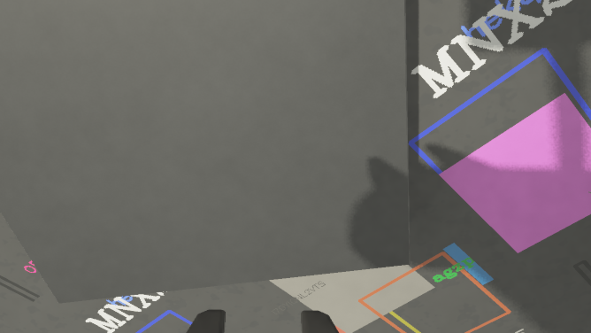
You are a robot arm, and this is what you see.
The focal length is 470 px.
Prompt: how far ahead along the gripper direction is the box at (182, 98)
Round it.
Response: about 14 cm

Prompt: Looking down the gripper's axis, how far ahead of the tips is the surface at (257, 259)? Round it.
Response: about 14 cm

Prompt: Compute the lateral displacement of the box from the center of the fingertips. Round it.
Response: 4 cm left

